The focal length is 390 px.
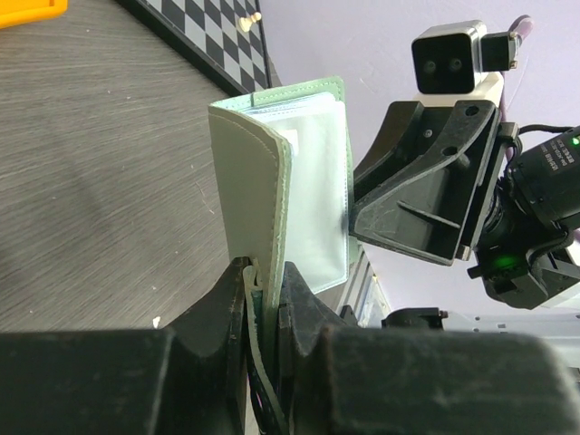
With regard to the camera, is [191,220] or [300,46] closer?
[191,220]

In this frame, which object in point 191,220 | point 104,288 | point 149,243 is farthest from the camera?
point 191,220

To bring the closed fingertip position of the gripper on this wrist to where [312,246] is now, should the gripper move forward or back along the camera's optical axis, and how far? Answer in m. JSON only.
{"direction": "forward", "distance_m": 0.035}

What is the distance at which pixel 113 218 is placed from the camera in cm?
29.6

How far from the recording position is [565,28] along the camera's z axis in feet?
1.967

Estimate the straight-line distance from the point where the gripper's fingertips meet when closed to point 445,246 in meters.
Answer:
0.130

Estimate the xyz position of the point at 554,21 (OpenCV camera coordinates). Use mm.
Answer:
(392, -292, 600)

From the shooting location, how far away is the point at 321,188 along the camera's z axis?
17.7cm

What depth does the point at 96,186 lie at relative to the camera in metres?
0.292

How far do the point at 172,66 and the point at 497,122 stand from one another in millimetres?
339

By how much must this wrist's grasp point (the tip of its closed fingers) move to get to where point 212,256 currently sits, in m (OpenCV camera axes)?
(-0.066, 0.020, 0.241)

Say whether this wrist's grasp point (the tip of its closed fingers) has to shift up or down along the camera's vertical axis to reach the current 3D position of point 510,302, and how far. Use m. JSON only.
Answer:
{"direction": "down", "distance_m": 0.053}

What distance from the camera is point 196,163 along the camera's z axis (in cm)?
41.4

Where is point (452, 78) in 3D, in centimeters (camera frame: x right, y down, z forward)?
(11.1, -9.5, 27.4)

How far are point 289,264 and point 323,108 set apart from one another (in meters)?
0.071

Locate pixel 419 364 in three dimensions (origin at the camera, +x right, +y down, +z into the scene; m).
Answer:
(0.011, 0.012, 0.033)

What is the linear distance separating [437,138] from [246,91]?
1.177ft

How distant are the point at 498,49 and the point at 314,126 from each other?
169 mm

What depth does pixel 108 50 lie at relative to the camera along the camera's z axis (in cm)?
34.8

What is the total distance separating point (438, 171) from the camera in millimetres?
227

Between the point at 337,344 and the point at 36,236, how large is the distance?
0.263m

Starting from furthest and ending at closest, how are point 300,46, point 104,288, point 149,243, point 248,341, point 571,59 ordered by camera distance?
point 300,46, point 571,59, point 149,243, point 104,288, point 248,341

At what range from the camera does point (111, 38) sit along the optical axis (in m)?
0.357

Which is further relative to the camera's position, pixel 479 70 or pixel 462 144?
pixel 479 70

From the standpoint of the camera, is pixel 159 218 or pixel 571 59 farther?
pixel 571 59

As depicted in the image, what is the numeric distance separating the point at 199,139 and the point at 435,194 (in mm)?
286

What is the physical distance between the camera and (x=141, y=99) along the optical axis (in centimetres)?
36.8
